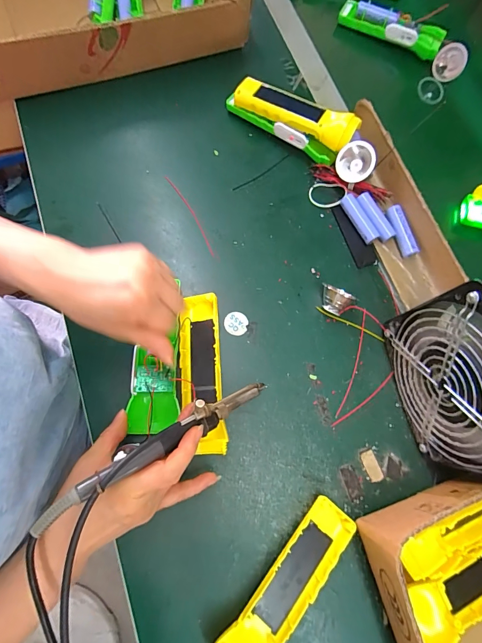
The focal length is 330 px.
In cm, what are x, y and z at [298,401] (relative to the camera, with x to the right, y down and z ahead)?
(6.2, 8.7, 35.5)

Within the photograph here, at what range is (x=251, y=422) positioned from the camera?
34.6cm

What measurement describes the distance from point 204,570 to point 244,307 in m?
0.26

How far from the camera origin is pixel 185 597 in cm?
29.8

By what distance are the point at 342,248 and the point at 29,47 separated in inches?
17.26

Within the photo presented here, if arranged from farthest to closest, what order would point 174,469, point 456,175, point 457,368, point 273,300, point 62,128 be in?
point 456,175 → point 62,128 → point 273,300 → point 457,368 → point 174,469

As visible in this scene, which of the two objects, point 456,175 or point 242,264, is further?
point 456,175

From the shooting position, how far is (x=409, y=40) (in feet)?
1.66

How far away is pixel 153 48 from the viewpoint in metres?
0.42

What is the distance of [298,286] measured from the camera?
39.5 cm

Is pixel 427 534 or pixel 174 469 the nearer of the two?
pixel 174 469

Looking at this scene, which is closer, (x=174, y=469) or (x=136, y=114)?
(x=174, y=469)

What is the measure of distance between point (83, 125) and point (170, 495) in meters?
0.46

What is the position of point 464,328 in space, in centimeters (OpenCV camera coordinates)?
(17.5, 0.6, 26.0)

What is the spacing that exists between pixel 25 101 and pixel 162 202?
227 millimetres

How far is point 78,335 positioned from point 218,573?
10.77 inches

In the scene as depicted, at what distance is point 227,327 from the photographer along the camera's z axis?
373mm

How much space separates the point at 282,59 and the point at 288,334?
415mm

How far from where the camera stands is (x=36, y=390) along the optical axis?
23.5cm

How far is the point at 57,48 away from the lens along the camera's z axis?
39.2 centimetres

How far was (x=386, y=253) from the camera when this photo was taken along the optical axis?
41.2 cm

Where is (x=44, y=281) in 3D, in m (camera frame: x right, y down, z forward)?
(-0.145, -0.029, 0.239)

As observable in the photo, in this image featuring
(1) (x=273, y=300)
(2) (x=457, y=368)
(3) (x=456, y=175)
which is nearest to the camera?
(2) (x=457, y=368)
